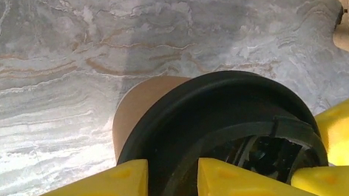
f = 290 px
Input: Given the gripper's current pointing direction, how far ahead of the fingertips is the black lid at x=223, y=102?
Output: 1.7 cm
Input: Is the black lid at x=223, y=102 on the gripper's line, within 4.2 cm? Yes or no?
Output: yes
